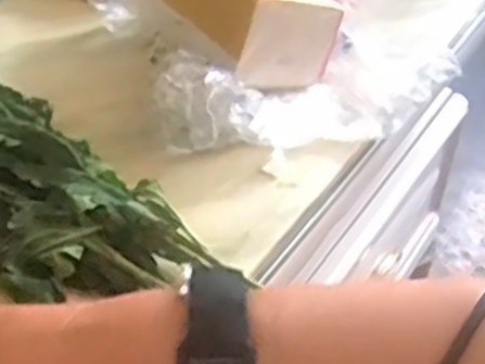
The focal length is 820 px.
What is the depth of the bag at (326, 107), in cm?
65.7
